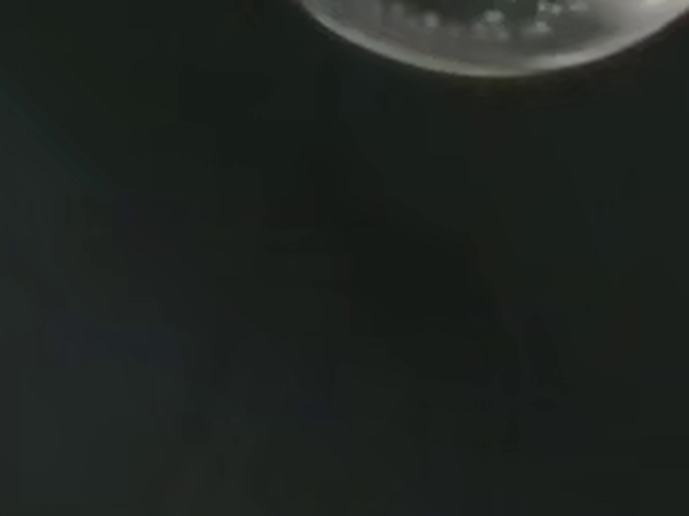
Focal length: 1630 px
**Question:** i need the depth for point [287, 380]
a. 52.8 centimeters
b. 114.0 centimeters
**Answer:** a

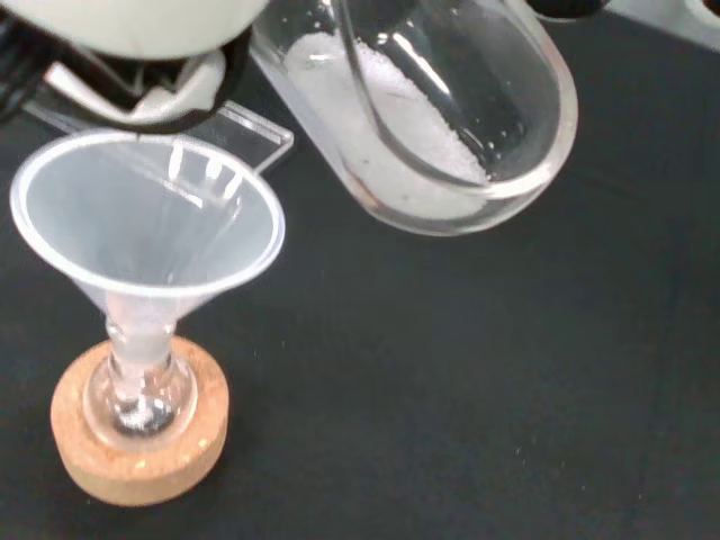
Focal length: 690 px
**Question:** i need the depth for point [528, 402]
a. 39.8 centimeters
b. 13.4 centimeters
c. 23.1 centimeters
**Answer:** a

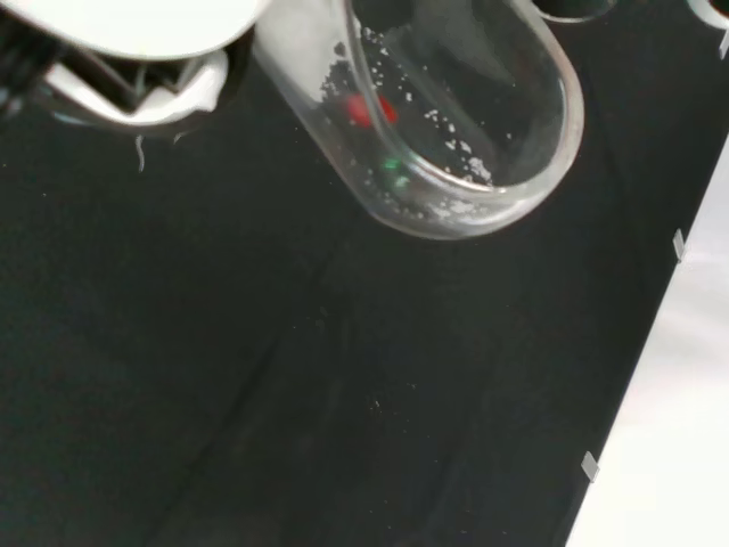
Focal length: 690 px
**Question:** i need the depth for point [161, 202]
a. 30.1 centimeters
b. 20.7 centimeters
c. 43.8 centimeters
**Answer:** a

